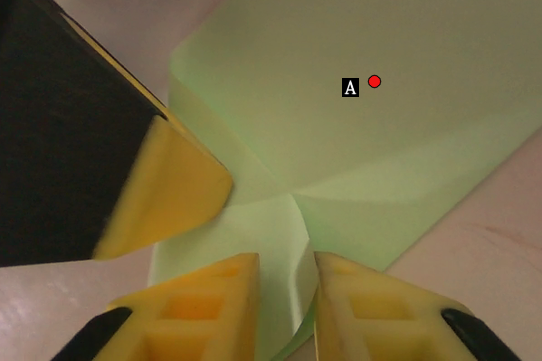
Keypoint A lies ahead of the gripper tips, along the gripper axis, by 30 millimetres.
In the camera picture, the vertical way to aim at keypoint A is up.
